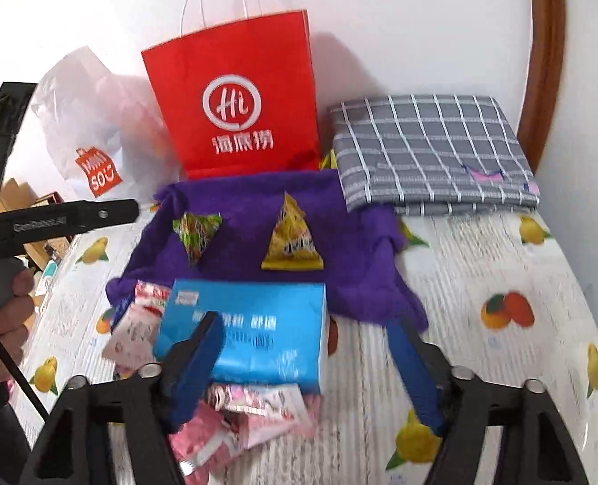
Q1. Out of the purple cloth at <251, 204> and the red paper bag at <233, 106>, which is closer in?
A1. The red paper bag

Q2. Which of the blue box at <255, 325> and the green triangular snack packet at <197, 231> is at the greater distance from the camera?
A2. The green triangular snack packet

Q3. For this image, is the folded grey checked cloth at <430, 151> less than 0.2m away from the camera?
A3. No

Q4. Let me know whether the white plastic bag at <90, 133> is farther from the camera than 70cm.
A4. No

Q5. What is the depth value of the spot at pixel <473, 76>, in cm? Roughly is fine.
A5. 38cm

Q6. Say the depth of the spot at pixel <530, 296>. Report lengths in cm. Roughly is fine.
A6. 25cm

